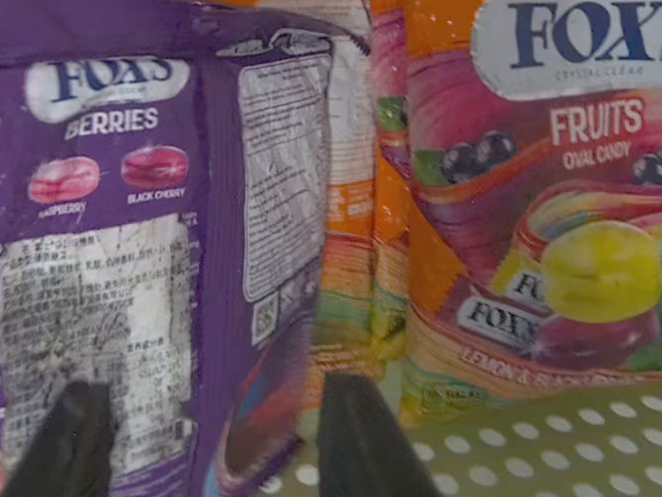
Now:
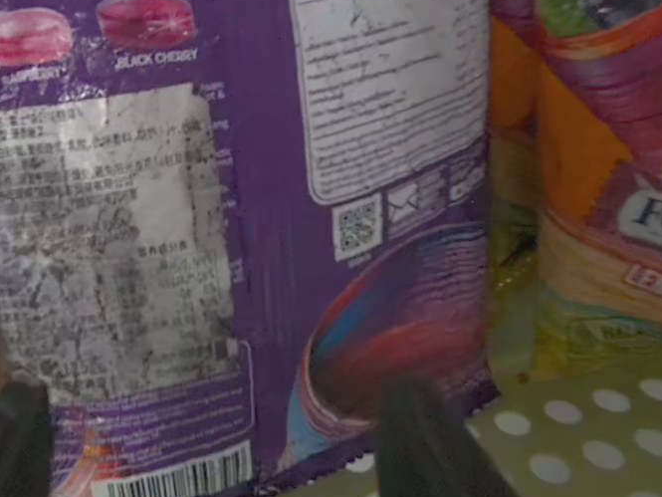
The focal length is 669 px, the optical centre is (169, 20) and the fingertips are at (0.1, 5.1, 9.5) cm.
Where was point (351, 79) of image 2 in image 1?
[270, 208]
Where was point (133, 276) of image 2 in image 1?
[121, 369]
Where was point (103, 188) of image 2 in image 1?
[109, 298]
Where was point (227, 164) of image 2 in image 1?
[196, 274]
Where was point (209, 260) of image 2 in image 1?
[178, 352]
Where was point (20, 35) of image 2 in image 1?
[62, 178]
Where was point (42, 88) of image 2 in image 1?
[68, 219]
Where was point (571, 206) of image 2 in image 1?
[427, 304]
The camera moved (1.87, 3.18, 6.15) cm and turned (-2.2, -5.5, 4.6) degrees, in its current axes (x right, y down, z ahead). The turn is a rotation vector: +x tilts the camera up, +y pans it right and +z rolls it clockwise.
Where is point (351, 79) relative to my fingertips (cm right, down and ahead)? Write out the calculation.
In image 1: (270, 208)
Lens distortion: small, but non-square pixels can throw off triangulation
Depth ≈ 13.9 cm
Right of the camera = (x − centre x) × depth / focal length = (351 − 169) × 13.9 / 669 = 3.8 cm
Down from the camera = (y − centre y) × depth / focal length = (79 − 20) × 13.9 / 669 = 1.2 cm
Offset = (right, down, depth) − fingertips = (3.8, 1.2, 13.9) − (0.1, 5.1, 9.5) = (3.7, -3.9, 4.4) cm
Between the fingers? no
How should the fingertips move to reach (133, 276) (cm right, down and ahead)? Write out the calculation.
In image 1: (121, 369)
Lens distortion: small
Corrected for the turn = (121, 369) rotated by (2.2, 5.5, -4.6) degrees = (212, 337)
Disparity in x = 212 − 133 = 79 px
Pixels from centre = 212 − 169 = 43 px
Depth = (focal length × move right − pixels from centre × move ahead) / disparity = (669 × 1.87 − 43 × 6.15) / 79 = (1251.03 − 264.45) / 79 = 986.58 / 79 = 12.5 cm
Right of the camera ≈ -0.7 cm
Down from the camera ≈ 4.5 cm
Offset = (right, down, depth) − fingertips = (-0.7, 4.5, 12.5) − (0.1, 5.1, 9.5) = (-0.8, -0.6, 3.0) cm
Between the fingers? no
